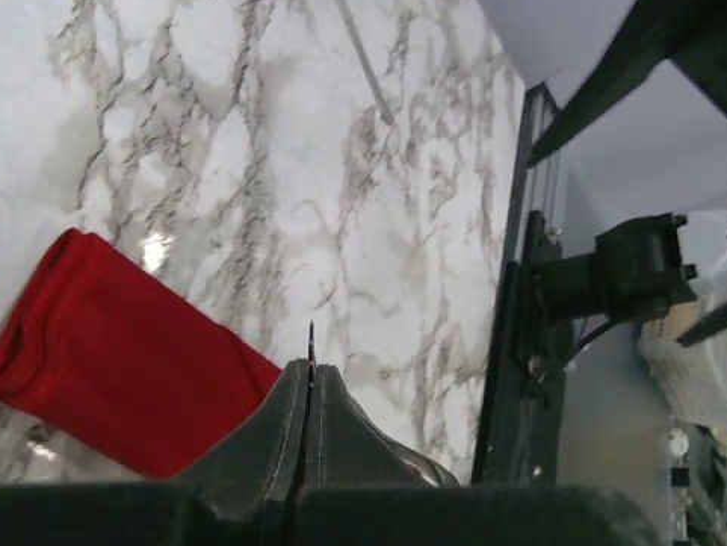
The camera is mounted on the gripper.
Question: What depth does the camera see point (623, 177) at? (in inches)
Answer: 33.5 in

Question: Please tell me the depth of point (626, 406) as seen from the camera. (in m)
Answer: 0.785 m

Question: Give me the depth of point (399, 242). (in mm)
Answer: 443 mm

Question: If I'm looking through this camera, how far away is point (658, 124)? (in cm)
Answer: 78.3 cm

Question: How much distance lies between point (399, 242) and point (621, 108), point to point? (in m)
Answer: 0.495 m

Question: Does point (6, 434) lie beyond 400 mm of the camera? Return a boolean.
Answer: False

